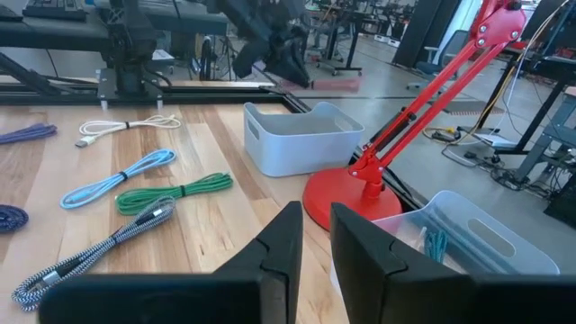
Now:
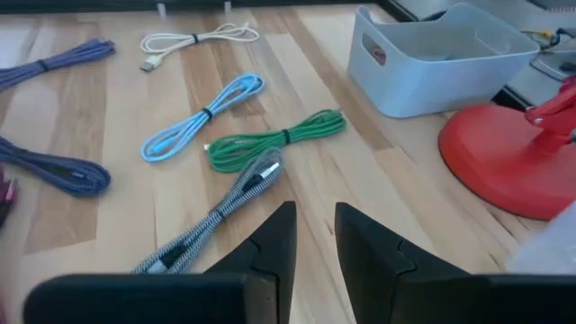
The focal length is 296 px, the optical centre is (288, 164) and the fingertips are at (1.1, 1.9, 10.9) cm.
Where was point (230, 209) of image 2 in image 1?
[124, 236]
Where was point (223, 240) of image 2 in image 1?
[114, 258]
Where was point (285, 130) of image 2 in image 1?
[182, 185]
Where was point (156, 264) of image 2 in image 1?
[51, 273]
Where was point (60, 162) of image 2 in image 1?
out of view
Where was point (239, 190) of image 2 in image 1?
[134, 223]
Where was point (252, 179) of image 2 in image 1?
[145, 216]
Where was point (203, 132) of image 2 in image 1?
[118, 188]
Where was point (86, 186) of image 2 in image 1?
[5, 224]
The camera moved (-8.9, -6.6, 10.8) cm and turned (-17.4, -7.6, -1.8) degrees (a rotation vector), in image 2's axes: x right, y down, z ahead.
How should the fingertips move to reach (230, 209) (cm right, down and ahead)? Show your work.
In image 1: (124, 236)
Lens distortion: small
Corrected for the turn = (124, 236) rotated by (17.4, 7.6, 1.8) degrees = (175, 139)
Shift in y = 139 - 209 = -70 px
Pixels from centre = 139 - 164 = -25 px
Depth = (focal length × move down - pixels from centre × move ahead) / shift = (296 × (-6.6) - (-25) × 10.8) / (-70) = (-1953.6 - (-270)) / (-70) = -1683.6 / (-70) = 24.1 cm
Right of the camera = (x - centre x) × depth / focal length = (230 - 288) × 24.1 / 296 = -4.7 cm
Down from the camera = (y - centre y) × depth / focal length = (209 - 164) × 24.1 / 296 = 3.7 cm
From the fingertips = (right, down, depth) - fingertips = (-4.7, 3.7, 24.1) - (1.1, 1.9, 10.9) = (-5.8, 1.8, 13.2) cm
Is that point where the fingertips would close? no
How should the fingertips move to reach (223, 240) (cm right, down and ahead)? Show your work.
In image 1: (114, 258)
Lens distortion: small
Corrected for the turn = (114, 258) rotated by (17.4, 7.6, 1.8) degrees = (168, 158)
Shift in y = 158 - 240 = -82 px
Pixels from centre = 158 - 164 = -6 px
Depth = (focal length × move down - pixels from centre × move ahead) / shift = (296 × (-6.6) - (-6) × 10.8) / (-82) = (-1953.6 - (-64.8)) / (-82) = -1888.8 / (-82) = 23.0 cm
Right of the camera = (x - centre x) × depth / focal length = (223 - 288) × 23.0 / 296 = -5.1 cm
Down from the camera = (y - centre y) × depth / focal length = (240 - 164) × 23.0 / 296 = 5.9 cm
From the fingertips = (right, down, depth) - fingertips = (-5.1, 5.9, 23.0) - (1.1, 1.9, 10.9) = (-6.2, 4.0, 12.1) cm
Is that point where the fingertips would close? no
